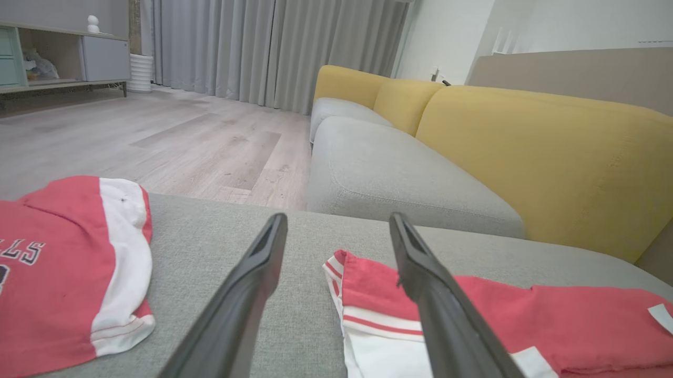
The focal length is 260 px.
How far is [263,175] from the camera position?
4.522ft

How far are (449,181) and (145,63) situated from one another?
3087 millimetres

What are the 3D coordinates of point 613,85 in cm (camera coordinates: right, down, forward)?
(95.5, -39.5, 82.8)

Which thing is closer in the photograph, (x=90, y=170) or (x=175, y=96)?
(x=90, y=170)

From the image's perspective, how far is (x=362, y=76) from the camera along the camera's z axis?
2.636 metres

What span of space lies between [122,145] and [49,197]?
1.436 m

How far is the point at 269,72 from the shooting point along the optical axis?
324.8 centimetres

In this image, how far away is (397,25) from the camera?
3.145 meters

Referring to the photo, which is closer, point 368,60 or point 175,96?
point 175,96

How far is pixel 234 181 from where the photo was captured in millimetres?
1235

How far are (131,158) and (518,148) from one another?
164.0 centimetres

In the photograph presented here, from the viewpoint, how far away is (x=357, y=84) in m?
2.653

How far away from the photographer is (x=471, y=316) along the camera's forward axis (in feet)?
0.206

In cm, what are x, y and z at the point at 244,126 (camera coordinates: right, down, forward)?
(-79.4, -63.6, 221.4)

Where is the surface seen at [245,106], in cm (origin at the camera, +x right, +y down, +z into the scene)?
(-109.9, -113.8, 309.4)

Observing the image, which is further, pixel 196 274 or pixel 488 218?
pixel 488 218

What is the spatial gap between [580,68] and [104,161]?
2.050 m

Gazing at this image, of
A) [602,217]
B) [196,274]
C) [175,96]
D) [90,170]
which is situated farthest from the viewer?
[175,96]

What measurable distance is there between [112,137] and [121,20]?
1.851m

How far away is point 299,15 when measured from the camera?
300.6cm

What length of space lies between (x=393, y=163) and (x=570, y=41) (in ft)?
4.483

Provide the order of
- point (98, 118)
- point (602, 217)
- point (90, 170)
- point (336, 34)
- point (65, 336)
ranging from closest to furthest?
point (65, 336) < point (602, 217) < point (90, 170) < point (98, 118) < point (336, 34)

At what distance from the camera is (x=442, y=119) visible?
131.8 centimetres
